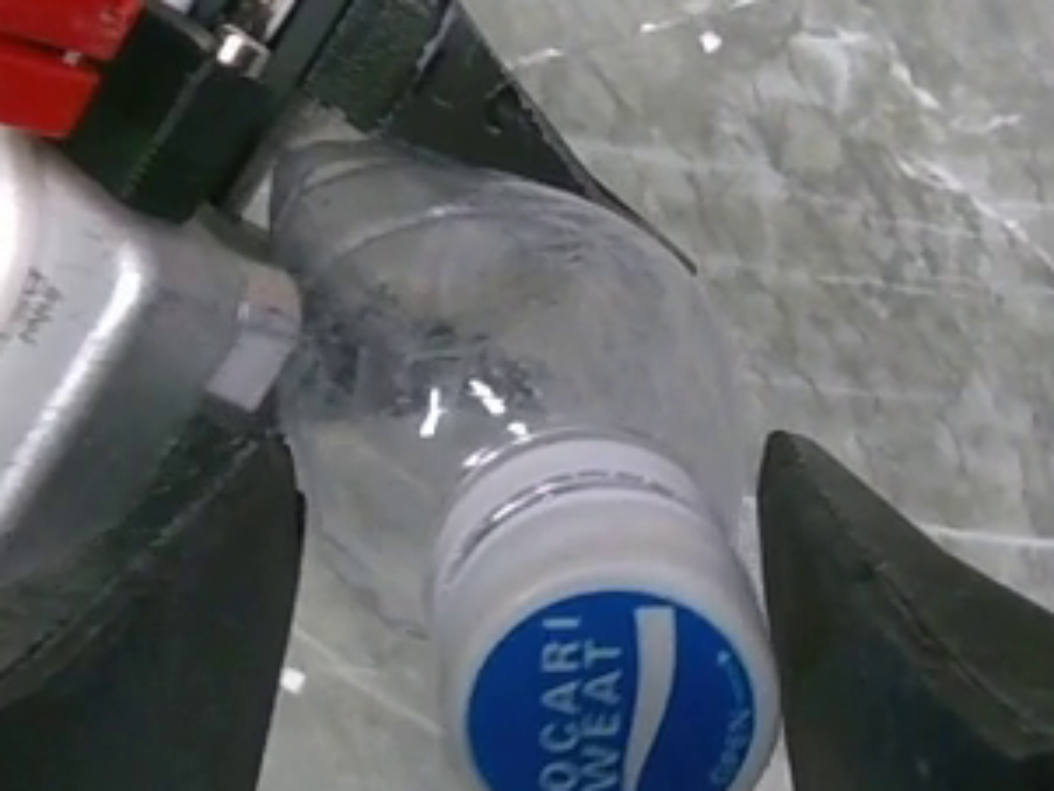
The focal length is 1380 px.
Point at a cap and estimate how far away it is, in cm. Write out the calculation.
Location: (597, 617)
Edge pixels: (441, 668), (762, 612)
Size in pixels = √((762 - 441)² + (668 - 612)²) = 326 px
Physical size ≈ 2.8 cm
Distance from the camera = focal length × physical size / size in pixels = 1380 × 2.8 / 326 = 11.9 cm
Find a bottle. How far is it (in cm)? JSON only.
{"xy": [512, 393], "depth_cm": 14.5}
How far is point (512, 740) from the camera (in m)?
0.116
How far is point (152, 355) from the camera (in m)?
0.124
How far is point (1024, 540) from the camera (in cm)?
43.1
